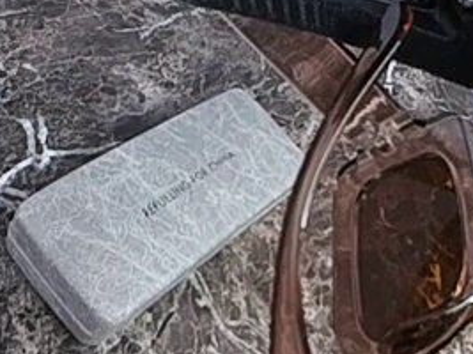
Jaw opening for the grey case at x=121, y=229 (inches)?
2.6 inches
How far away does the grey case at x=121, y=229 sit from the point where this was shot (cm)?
25.0 centimeters
